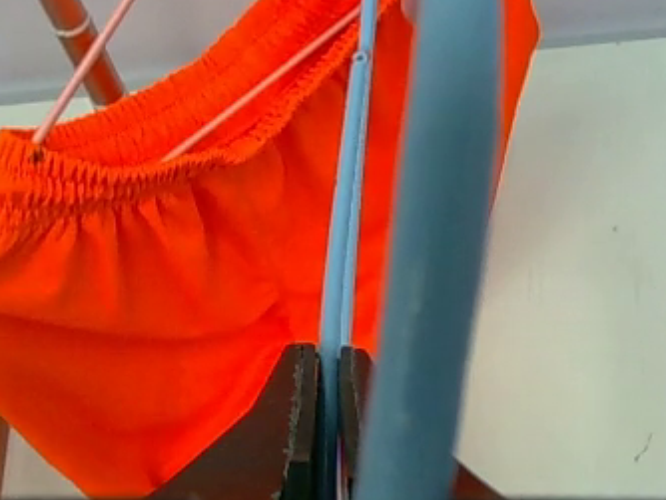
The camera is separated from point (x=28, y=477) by 62.8 cm.
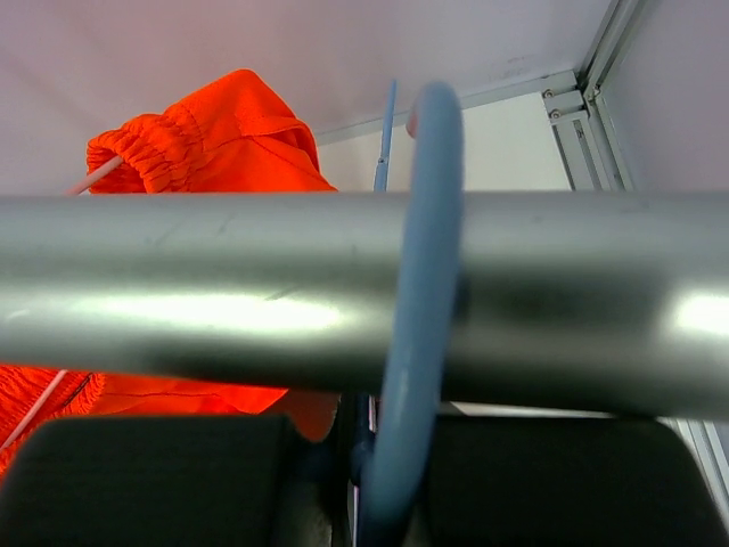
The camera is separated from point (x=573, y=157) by 54.3 cm.
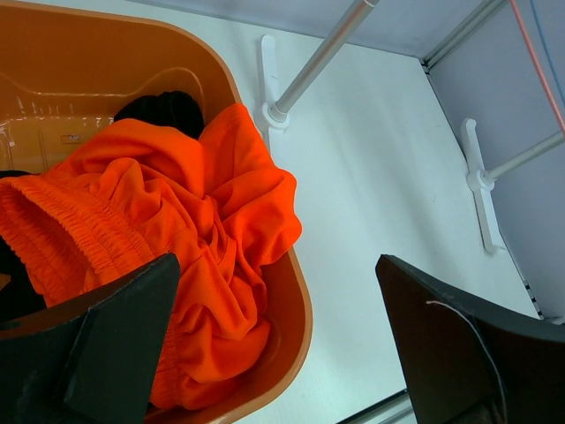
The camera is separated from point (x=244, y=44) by 64.9 cm.
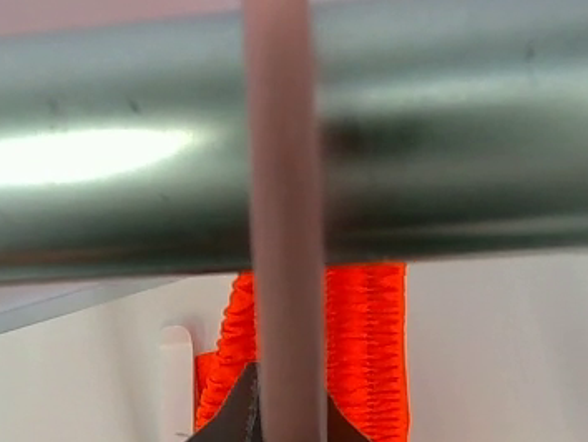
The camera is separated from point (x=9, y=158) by 9.0 cm.
